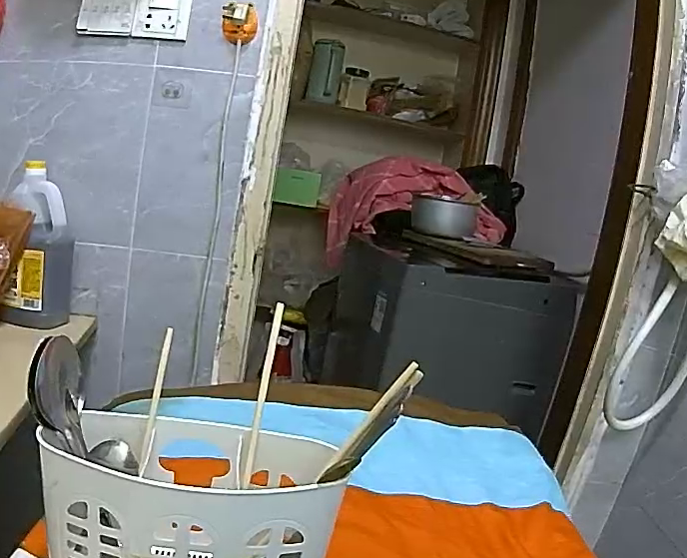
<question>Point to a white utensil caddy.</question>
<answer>189,525</answer>
